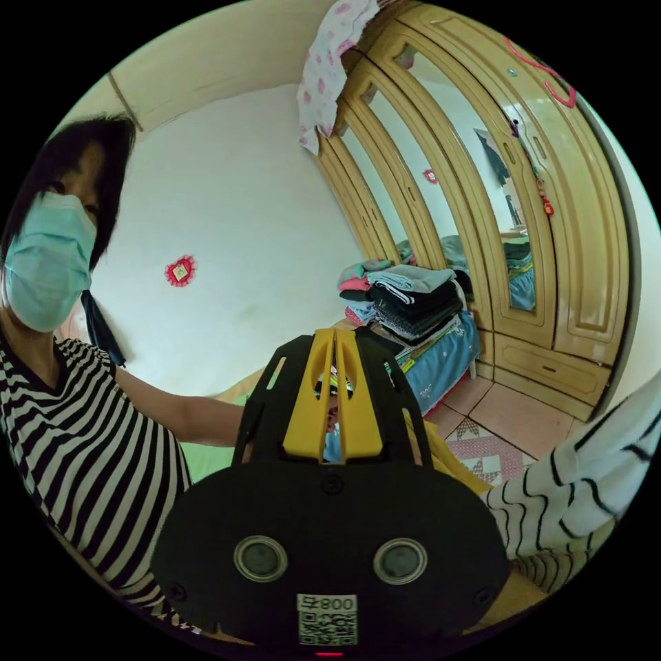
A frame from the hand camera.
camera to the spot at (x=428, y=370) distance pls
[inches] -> around 43.9 in
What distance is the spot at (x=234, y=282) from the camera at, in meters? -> around 1.918 m
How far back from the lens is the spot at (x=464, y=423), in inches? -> around 49.2 in
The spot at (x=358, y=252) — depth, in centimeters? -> around 221.4 cm
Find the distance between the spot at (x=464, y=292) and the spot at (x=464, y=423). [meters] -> around 1.056 m
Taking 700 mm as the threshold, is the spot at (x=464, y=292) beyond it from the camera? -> yes
